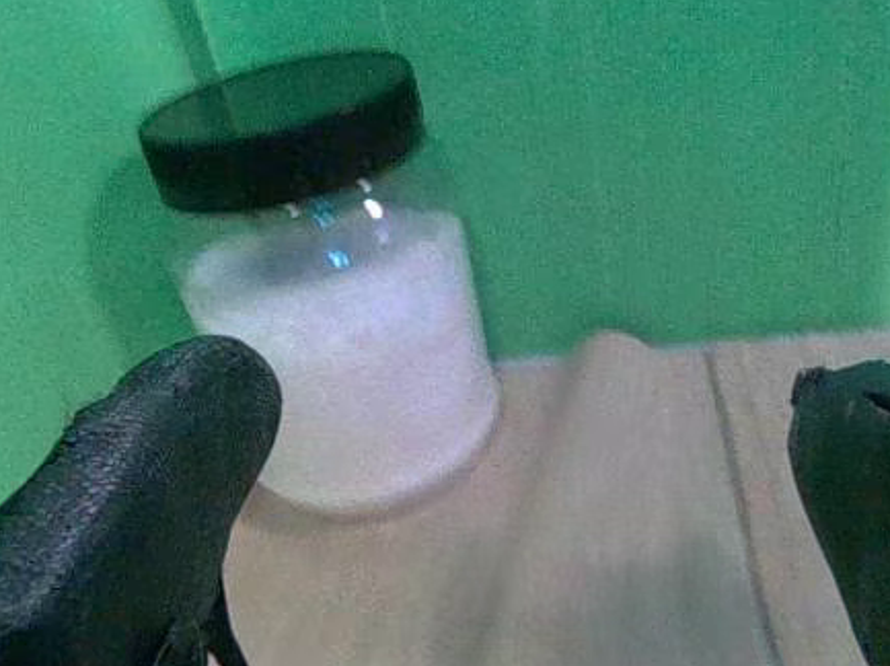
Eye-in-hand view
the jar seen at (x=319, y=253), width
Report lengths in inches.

4.1

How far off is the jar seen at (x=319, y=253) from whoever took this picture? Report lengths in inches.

11.2

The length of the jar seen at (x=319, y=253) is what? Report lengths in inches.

6.8

